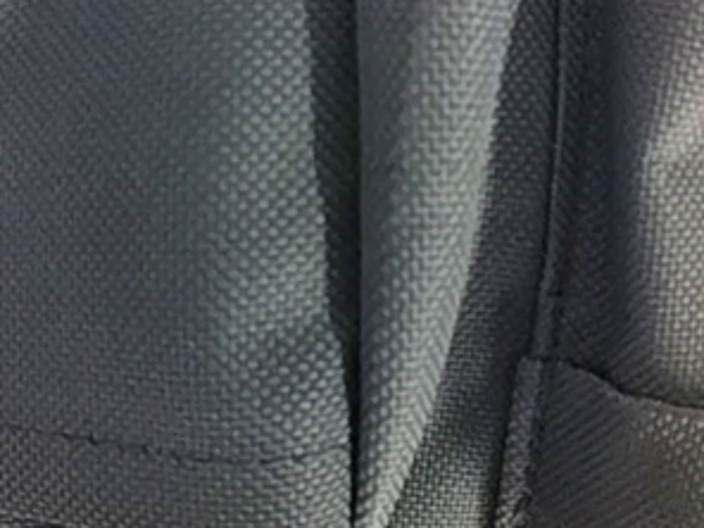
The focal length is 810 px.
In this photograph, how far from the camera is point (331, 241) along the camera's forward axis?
83 mm

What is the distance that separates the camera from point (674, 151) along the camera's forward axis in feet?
0.267

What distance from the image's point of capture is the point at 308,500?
0.271ft

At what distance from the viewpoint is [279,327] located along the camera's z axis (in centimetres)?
8.2

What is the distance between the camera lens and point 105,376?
0.088 meters

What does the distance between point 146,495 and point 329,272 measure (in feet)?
0.108

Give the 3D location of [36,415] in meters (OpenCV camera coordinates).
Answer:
(-0.037, 0.018, 0.090)

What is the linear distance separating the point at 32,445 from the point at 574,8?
0.081 metres

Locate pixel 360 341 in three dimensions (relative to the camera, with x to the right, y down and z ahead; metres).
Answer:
(0.001, 0.008, 0.084)

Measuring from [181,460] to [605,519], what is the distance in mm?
52

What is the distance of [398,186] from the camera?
79 millimetres

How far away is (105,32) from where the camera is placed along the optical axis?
8.2 cm

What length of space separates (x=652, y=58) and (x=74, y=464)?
0.078 m

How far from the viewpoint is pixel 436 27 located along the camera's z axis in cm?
7.4

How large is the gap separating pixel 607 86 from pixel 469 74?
0.019m

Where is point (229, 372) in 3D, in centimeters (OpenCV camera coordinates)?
(-1.3, 1.1, 8.3)

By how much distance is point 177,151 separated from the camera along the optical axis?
0.269 feet
